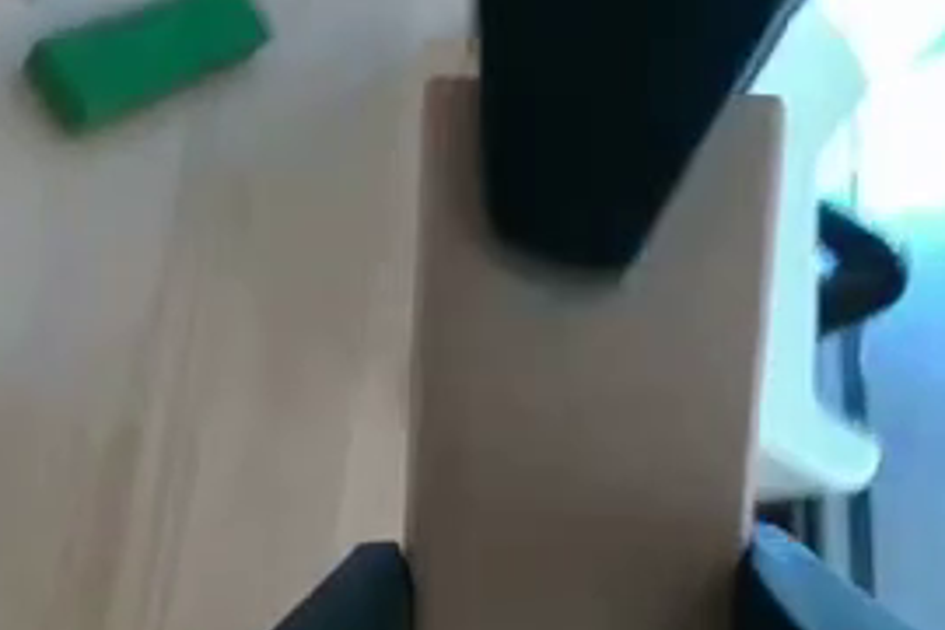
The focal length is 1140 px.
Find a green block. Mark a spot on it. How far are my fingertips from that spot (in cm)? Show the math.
Where the fingertips would meet: pixel (555, 581), depth: about 10.9 cm
Green block: pixel (110, 68), depth: about 31.6 cm
Forward = object depth - fingertip depth = 31.6 - 10.9 = 20.7 cm
Right of the fingertips: about -10.4 cm
Down from the fingertips: about -10.8 cm
Total distance = sqrt(forward^2 + right^2 + down^2) = sqrt(20.7^2 + (-10.4)^2 + (-10.8)^2) = 25.6 cm
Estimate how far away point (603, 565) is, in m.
0.105
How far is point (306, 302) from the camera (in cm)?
35.1
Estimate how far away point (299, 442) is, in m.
0.336
